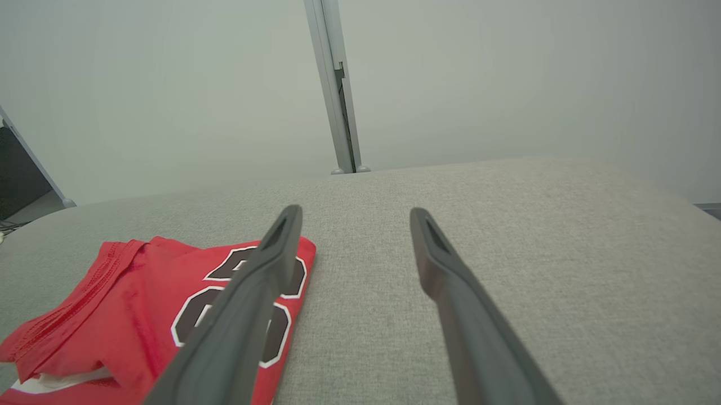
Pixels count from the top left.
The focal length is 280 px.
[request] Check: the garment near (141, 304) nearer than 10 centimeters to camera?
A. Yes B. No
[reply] B
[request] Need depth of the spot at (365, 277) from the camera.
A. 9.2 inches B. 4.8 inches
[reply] A
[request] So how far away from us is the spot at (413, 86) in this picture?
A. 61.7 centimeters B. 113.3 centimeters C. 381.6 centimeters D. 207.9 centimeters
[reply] A
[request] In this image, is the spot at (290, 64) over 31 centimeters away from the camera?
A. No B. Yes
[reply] B
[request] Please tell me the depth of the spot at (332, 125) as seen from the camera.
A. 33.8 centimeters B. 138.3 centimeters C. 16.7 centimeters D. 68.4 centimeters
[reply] D
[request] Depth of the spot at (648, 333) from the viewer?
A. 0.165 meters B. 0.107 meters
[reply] A
